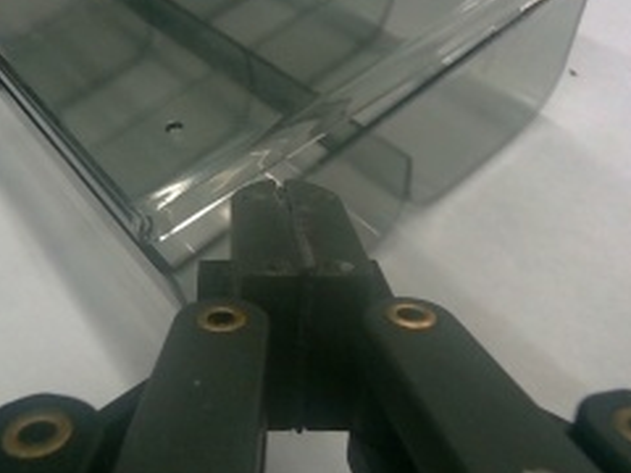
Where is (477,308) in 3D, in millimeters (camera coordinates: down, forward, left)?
(17, 137, -36)

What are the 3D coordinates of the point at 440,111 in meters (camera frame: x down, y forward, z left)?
(-0.028, 0.132, -0.027)

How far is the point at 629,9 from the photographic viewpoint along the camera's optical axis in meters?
0.197

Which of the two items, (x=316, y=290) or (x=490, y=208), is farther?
(x=490, y=208)

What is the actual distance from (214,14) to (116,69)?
0.051 metres

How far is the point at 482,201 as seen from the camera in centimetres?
15.5

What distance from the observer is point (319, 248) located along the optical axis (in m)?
0.082

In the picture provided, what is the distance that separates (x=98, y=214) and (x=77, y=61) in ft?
0.201

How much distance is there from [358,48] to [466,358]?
0.492 ft

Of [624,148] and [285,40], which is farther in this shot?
[285,40]

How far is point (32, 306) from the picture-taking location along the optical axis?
144 millimetres

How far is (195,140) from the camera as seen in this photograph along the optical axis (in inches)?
6.39

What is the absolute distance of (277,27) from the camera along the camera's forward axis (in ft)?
0.672

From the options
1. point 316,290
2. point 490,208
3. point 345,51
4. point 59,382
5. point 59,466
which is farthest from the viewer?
point 345,51

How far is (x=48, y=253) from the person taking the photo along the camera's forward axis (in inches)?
6.06

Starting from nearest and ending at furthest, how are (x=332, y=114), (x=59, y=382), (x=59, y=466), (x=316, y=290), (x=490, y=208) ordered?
(x=59, y=466) < (x=316, y=290) < (x=332, y=114) < (x=59, y=382) < (x=490, y=208)

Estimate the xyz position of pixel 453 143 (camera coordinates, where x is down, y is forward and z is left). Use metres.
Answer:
(-0.023, 0.147, -0.033)

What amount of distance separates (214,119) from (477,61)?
75mm

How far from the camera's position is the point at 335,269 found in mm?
77

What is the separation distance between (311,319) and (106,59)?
0.147 m

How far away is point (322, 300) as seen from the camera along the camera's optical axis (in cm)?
7.6

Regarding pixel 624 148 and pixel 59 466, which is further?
pixel 624 148

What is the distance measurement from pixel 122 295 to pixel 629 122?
14.5 centimetres
